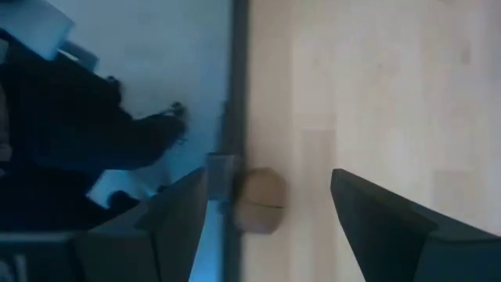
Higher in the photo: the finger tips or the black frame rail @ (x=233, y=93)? The black frame rail @ (x=233, y=93).
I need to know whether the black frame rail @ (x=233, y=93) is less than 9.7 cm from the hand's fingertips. No.
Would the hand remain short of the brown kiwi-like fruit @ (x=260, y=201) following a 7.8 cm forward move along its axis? Yes.
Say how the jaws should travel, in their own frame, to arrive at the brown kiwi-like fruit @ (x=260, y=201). 0.3 cm left, 7.8 cm down and 10.3 cm forward.
